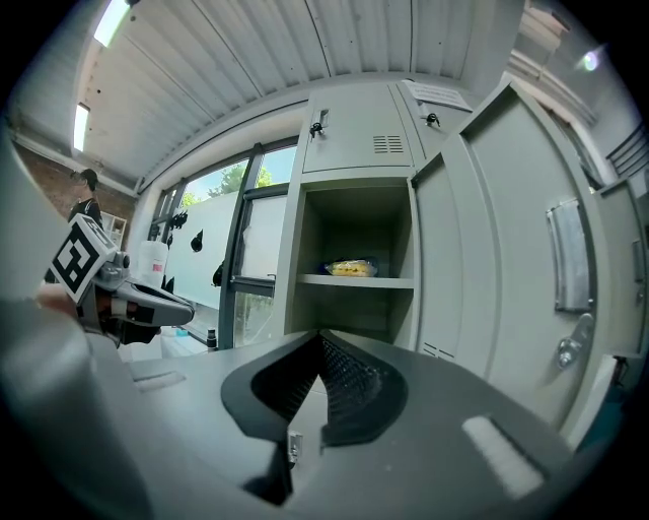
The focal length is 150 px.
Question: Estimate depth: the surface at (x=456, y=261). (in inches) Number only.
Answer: 6.8

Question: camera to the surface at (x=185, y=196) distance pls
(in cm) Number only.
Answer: 182.9

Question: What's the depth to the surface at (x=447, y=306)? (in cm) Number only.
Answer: 18.0

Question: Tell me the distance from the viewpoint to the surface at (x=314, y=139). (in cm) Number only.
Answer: 35.8

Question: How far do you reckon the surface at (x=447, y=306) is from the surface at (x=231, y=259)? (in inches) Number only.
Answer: 55.5

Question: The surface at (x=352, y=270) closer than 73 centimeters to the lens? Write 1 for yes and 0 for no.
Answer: 1

